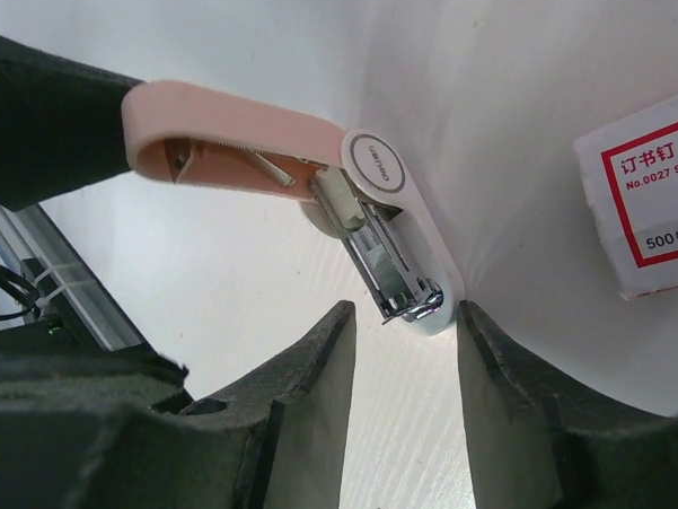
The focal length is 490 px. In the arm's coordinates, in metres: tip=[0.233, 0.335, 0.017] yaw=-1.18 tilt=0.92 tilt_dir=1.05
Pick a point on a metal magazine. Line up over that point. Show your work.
Metal magazine: pixel (387, 271)
Where the gripper would land: (406, 310)
Error right in the picture: about 0.000 m
Error up in the picture: about 0.014 m
Picture right, in the arm's axes = (cos(yaw), sin(yaw)) = (cos(-1.18), sin(-1.18)) = (0.381, -0.925)
Picture up, in the arm's axes = (-sin(yaw), cos(yaw)) = (0.925, 0.381)
Move = error right * picture right + error up * picture up = 0.000 * (0.381, -0.925) + 0.014 * (0.925, 0.381) = (0.013, 0.005) m
Goal = tip + move = (0.233, 0.335) + (0.013, 0.005) = (0.246, 0.340) m
Distance to move = sqrt(0.013^2 + 0.005^2) = 0.014 m
Lined up to begin with (within 0.02 m)? 0.014 < 0.02, so yes
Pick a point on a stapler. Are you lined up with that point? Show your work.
Stapler: pixel (397, 226)
Where the gripper would land: (406, 310)
Error right in the picture: about -0.002 m
Error up in the picture: about 0.026 m
Picture right, in the arm's axes = (cos(yaw), sin(yaw)) = (cos(-1.18), sin(-1.18)) = (0.381, -0.925)
Picture up, in the arm's axes = (-sin(yaw), cos(yaw)) = (0.925, 0.381)
Move = error right * picture right + error up * picture up = -0.002 * (0.381, -0.925) + 0.026 * (0.925, 0.381) = (0.023, 0.012) m
Goal = tip + move = (0.233, 0.335) + (0.023, 0.012) = (0.256, 0.347) m
Distance to move = sqrt(0.023^2 + 0.012^2) = 0.026 m
Lined up (within 0.02 m)? 0.026 >= 0.02, so no
